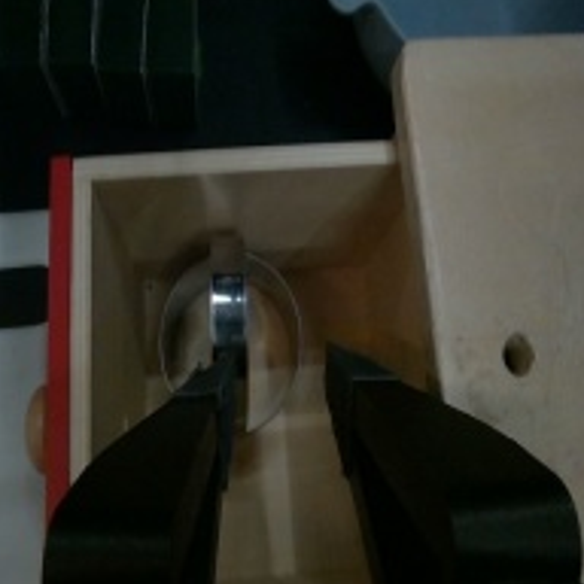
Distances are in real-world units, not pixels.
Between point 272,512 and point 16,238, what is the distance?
153mm

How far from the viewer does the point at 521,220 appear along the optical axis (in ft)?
0.443

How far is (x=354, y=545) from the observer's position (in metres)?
0.208

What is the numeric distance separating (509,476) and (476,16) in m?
0.242

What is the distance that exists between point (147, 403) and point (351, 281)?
0.338 feet

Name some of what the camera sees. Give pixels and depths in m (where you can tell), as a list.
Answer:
- wooden box (521, 232): 0.134 m
- metal cutter (229, 302)

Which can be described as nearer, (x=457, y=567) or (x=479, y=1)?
(x=457, y=567)

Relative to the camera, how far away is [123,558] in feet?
0.221

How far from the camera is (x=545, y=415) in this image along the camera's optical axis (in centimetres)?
12.5

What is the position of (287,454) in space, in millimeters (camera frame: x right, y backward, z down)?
(-2, -212, 55)

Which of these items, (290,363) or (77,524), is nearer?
(77,524)

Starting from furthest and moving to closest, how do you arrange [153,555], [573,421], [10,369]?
[10,369] > [573,421] > [153,555]

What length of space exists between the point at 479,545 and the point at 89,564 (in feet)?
0.191

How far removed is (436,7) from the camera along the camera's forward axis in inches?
10.54

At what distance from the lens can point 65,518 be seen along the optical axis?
0.069 m

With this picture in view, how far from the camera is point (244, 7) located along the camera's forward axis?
261mm

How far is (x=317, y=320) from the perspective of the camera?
225 mm

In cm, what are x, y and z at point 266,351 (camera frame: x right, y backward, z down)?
(-1.2, -21.7, 2.0)
